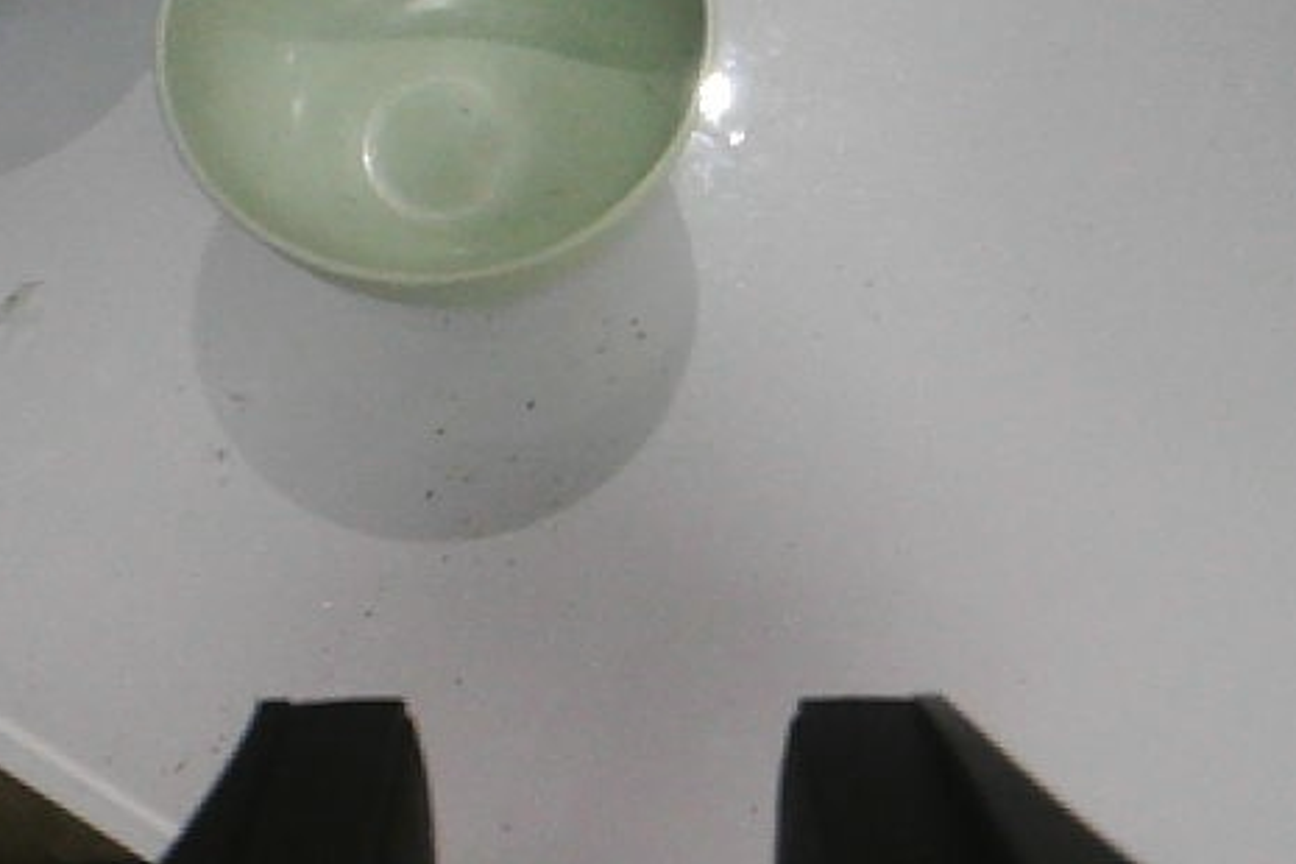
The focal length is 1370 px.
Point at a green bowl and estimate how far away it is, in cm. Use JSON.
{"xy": [433, 32], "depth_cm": 37.4}
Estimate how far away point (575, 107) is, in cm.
38.0
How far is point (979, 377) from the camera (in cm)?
35.6
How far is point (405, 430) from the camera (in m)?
0.357
